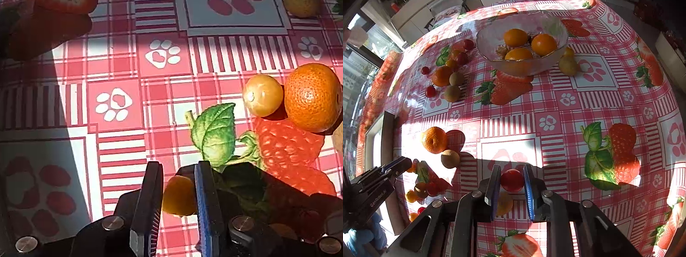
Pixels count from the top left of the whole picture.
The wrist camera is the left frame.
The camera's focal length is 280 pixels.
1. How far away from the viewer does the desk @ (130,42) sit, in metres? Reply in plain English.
The distance from the camera to the desk @ (130,42) is 0.159 m.
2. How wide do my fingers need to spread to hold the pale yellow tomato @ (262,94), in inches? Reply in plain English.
The breadth of the pale yellow tomato @ (262,94) is about 0.8 in.
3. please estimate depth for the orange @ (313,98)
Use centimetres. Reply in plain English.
Along the camera's viewing axis, the orange @ (313,98) is 12.6 cm out.
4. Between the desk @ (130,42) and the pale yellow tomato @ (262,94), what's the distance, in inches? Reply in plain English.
Measured in 3D, the distance from the desk @ (130,42) to the pale yellow tomato @ (262,94) is 3.1 in.
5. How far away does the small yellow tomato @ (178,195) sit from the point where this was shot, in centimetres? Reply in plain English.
Measured from the camera, the small yellow tomato @ (178,195) is 12.0 cm away.
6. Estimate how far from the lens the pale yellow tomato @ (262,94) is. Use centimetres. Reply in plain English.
Along the camera's viewing axis, the pale yellow tomato @ (262,94) is 13.7 cm out.
